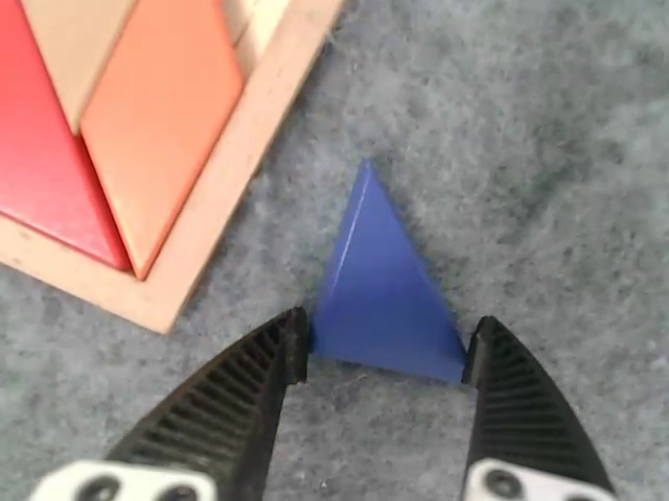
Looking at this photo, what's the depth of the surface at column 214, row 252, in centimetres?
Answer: approximately 11.7 centimetres
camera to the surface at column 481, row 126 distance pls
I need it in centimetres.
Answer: approximately 11.8 centimetres
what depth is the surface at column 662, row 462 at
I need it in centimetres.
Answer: approximately 14.2 centimetres
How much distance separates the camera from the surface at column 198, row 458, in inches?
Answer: approximately 3.1 inches
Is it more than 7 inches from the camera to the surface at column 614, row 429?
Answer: nope
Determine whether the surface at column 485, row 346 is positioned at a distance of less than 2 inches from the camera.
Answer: nope
